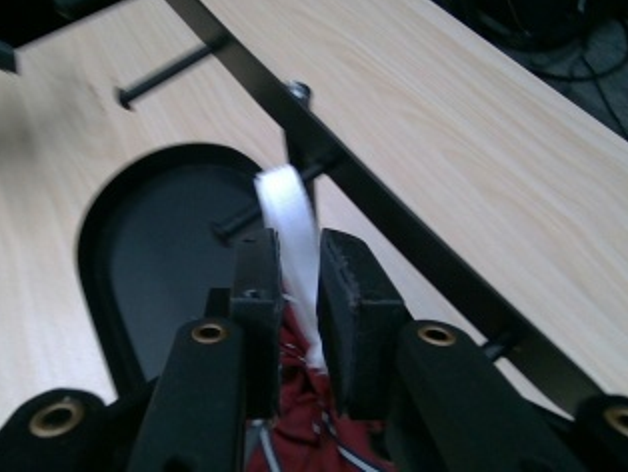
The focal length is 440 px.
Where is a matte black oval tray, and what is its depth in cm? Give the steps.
Location: (155, 261)
Endpoints: (94, 326), (235, 152)
Size in pixels = √((235 - 94)² + (326 - 152)²) = 224 px
Real size ≈ 16.5 cm
Depth = focal length · real size / size in pixels = 440 · 16.5 / 224 = 32.4 cm
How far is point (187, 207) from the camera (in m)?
0.349
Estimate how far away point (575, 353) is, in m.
0.256
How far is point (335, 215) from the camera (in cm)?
32.6
